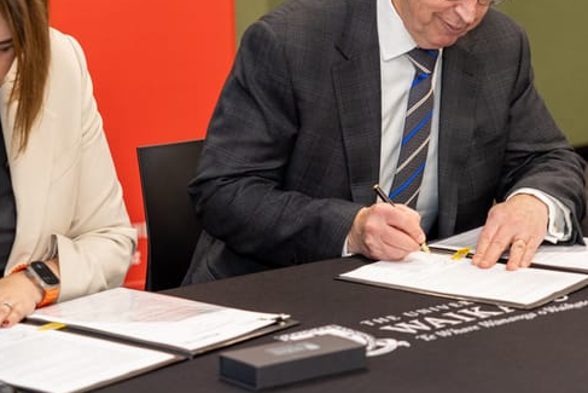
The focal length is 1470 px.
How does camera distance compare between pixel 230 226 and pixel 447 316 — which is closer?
pixel 447 316

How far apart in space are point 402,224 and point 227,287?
0.36m

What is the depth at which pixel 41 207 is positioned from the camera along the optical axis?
2.49 metres

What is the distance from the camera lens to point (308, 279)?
7.92 feet

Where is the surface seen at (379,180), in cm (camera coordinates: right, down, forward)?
(17, -3, 293)

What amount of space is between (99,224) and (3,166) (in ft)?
0.67

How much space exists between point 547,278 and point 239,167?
701 millimetres

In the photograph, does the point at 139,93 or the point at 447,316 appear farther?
the point at 139,93

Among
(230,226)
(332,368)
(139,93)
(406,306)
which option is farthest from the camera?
(139,93)

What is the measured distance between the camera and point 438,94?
2.95 metres

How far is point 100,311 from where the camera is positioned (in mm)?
2189

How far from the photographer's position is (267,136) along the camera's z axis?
9.48 feet

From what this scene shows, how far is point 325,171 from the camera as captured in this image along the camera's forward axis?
291cm

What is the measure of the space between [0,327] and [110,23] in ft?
7.60

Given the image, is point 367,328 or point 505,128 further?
point 505,128

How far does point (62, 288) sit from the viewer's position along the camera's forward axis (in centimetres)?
236

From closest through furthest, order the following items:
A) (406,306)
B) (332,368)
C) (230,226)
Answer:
(332,368) < (406,306) < (230,226)

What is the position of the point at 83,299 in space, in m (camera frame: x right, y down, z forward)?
(-0.33, 0.16, 2.28)

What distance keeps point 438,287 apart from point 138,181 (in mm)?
2243

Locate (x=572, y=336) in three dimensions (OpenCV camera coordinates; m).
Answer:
(0.39, 0.20, 2.10)

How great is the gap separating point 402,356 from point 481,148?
3.47 ft

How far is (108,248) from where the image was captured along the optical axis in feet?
8.28

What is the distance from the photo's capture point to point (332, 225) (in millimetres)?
2669
